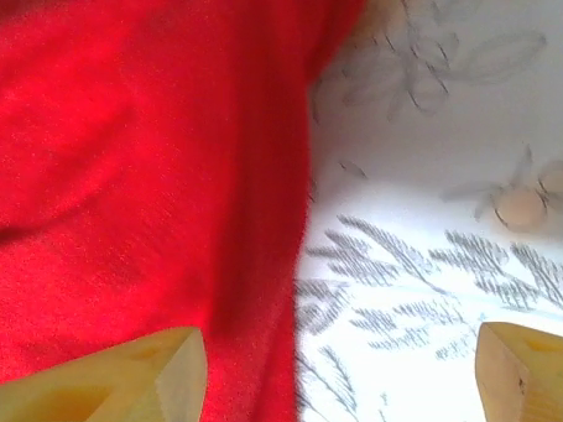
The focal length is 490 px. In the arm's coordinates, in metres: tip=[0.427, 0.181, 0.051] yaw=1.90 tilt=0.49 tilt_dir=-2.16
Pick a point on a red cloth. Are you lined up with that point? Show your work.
Red cloth: pixel (124, 157)
Going straight down, the gripper lands at: (382, 288)
Gap right in the image ≈ -0.059 m
Gap up in the image ≈ 0.036 m
Image right, in the arm's axes = (cos(yaw), sin(yaw)) = (cos(1.90), sin(1.90)) = (-0.323, 0.946)
Image up, in the arm's axes = (-sin(yaw), cos(yaw)) = (-0.946, -0.323)
Move = gap right * image right + gap up * image up = -0.059 * (-0.323, 0.946) + 0.036 * (-0.946, -0.323) = (-0.015, -0.067) m
Target = tip + move = (0.427, 0.181) + (-0.015, -0.067) = (0.412, 0.114) m
Distance to move = sqrt((-0.015)^2 + (-0.067)^2) = 0.069 m
Lined up (within 0.02 m)? 0.069 >= 0.02, so no
